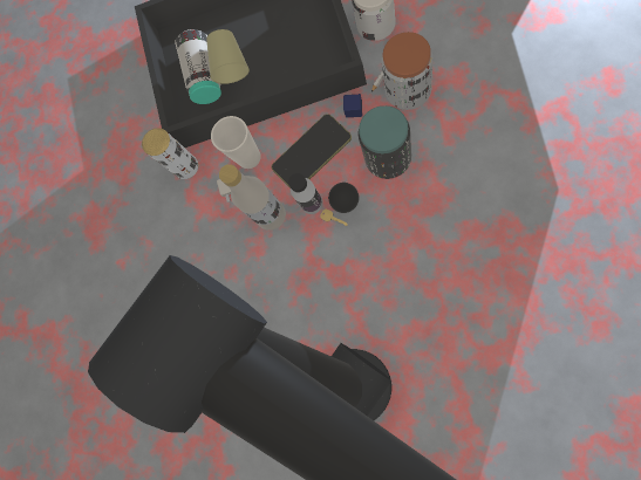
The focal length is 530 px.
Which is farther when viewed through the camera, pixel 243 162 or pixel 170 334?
pixel 243 162

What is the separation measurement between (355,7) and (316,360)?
0.69 meters

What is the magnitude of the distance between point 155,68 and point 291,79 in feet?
0.88

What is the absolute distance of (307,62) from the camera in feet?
3.56

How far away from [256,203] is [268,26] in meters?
0.46

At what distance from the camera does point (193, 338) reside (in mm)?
396

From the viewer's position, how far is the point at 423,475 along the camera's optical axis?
0.47 meters

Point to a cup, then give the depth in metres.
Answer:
(232, 137), 1.020 metres

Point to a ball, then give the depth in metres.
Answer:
(343,197), 0.949 metres

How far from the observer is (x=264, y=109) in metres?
1.04

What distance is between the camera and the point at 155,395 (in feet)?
1.29

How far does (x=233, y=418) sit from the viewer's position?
0.42 meters

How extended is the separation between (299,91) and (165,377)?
73.1 cm

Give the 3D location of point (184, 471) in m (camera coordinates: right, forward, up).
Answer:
(-0.242, 0.947, -0.412)

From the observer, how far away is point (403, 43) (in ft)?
3.00

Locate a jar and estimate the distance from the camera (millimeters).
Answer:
[196,67], 1050 millimeters

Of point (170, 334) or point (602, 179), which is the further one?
point (602, 179)

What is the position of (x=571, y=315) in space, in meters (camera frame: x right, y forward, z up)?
(0.425, 0.885, -0.128)

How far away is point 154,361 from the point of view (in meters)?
0.39
